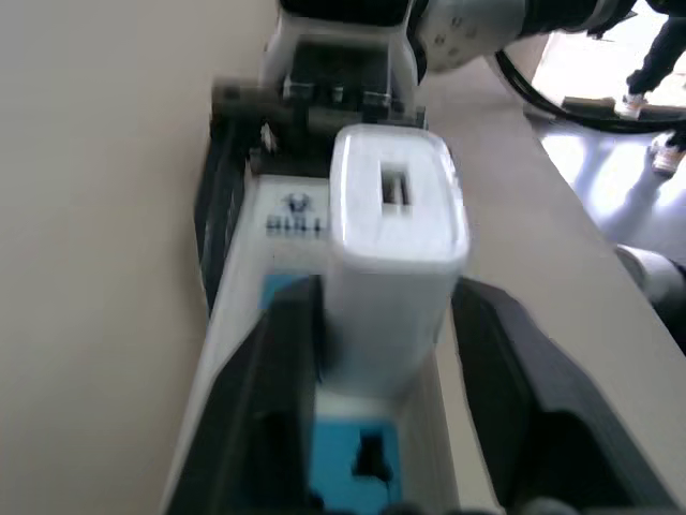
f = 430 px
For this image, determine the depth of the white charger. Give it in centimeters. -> 7 centimeters
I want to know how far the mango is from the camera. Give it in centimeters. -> not visible
